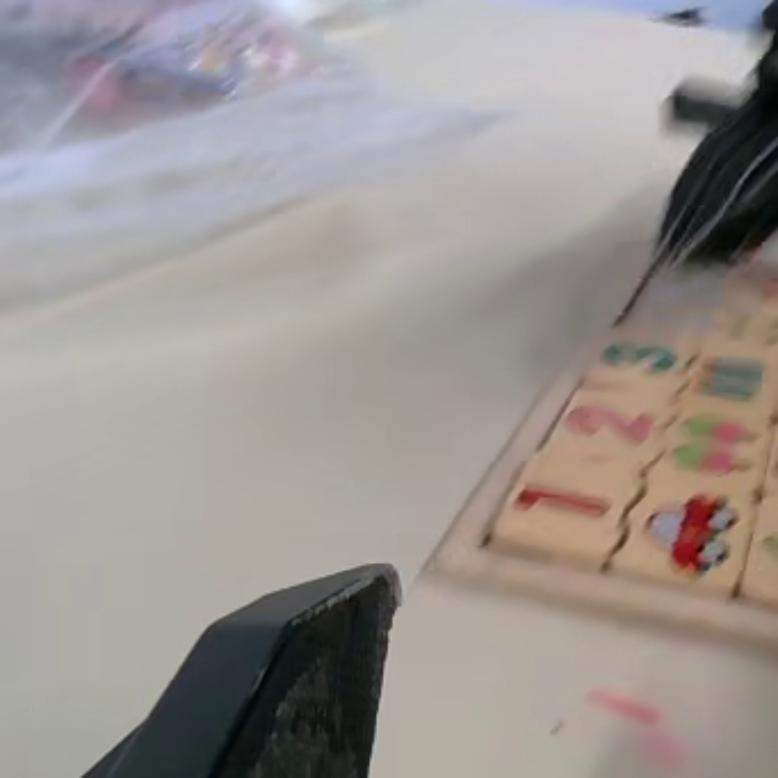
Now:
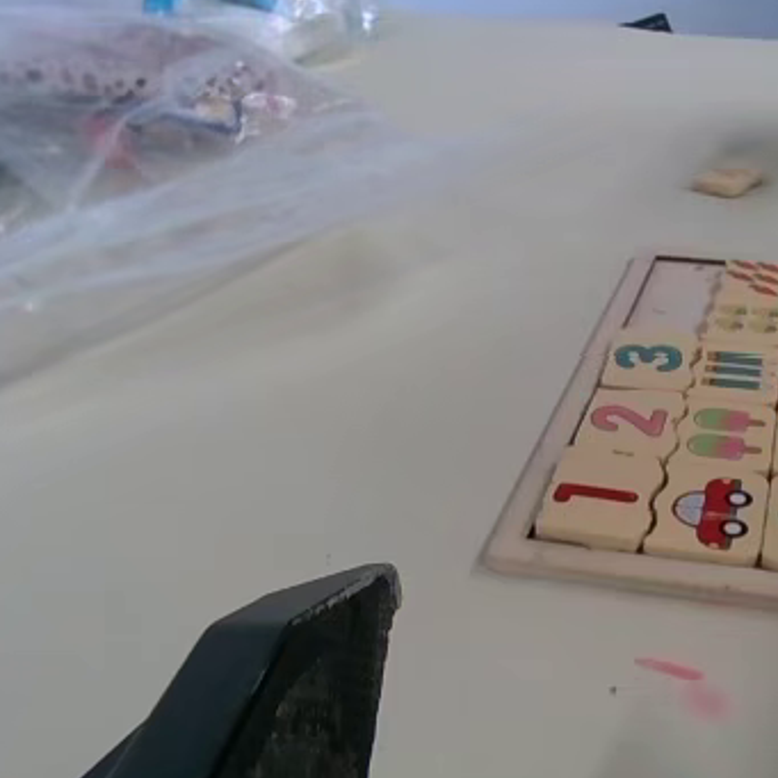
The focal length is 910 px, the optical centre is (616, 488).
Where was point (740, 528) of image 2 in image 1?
[719, 552]
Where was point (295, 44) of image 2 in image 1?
[307, 7]
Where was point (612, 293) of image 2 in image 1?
[608, 286]
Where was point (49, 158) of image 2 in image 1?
[26, 100]
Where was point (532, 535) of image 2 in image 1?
[487, 543]
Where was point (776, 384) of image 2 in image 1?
[774, 397]
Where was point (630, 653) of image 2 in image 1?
[582, 687]
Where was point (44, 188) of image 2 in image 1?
[15, 129]
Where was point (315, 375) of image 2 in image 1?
[277, 348]
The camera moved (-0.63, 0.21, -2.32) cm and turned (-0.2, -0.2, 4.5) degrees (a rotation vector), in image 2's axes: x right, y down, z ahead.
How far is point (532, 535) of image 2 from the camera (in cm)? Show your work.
Same point in image 1: (487, 543)
Lens distortion: small
Corrected for the turn = (487, 543) rotated by (0.2, 0.2, -4.5) degrees = (495, 550)
Disparity in x = 495 - 532 = -37 px
Pixels from centre = 495 - 616 = -121 px
Depth = (focal length * move right - pixels from centre * move ahead) / disparity = (910 * (-0.63) - (-121) * (-2.32)) / (-37) = (-573.3 - 280.72) / (-37) = -854.02 / (-37) = 23.1 cm
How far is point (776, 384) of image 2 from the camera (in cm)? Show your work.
Same point in image 1: (774, 397)
Lens distortion: small
Corrected for the turn = (774, 397) rotated by (0.2, 0.2, -4.5) degrees = (770, 381)
Disparity in x = 770 - 776 = -6 px, too small to triangulate
Depth by eye: about 28.3 cm
